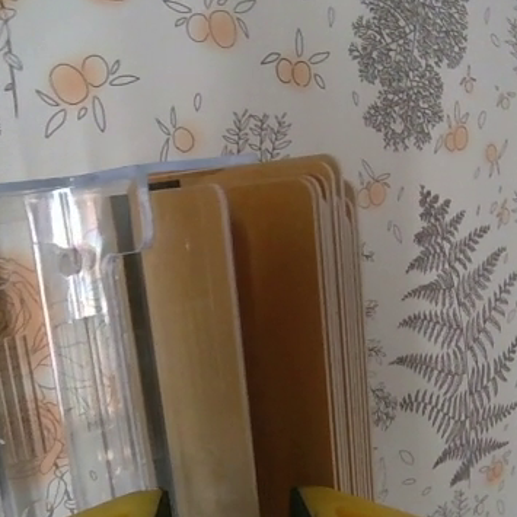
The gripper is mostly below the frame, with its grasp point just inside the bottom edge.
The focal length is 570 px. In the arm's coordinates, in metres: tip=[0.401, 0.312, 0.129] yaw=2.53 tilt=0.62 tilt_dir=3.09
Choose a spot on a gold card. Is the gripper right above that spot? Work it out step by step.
Gold card: pixel (198, 428)
Going straight down, the gripper lands at: (187, 478)
Gap right in the picture ≈ 0.002 m
Gap up in the picture ≈ 0.010 m
Picture right, in the arm's axes = (cos(yaw), sin(yaw)) = (cos(2.53), sin(2.53)) = (-0.819, 0.574)
Picture up, in the arm's axes = (-sin(yaw), cos(yaw)) = (-0.574, -0.819)
Move = gap right × picture right + gap up × picture up = 0.002 × (-0.819, 0.574) + 0.010 × (-0.574, -0.819) = (-0.007, -0.007) m
New position = tip + move = (0.401, 0.312) + (-0.007, -0.007) = (0.394, 0.305) m
Distance to move = √((-0.007)² + (-0.007)²) = 0.010 m
Lined up (within 0.02 m)? 0.010 < 0.02, so yes
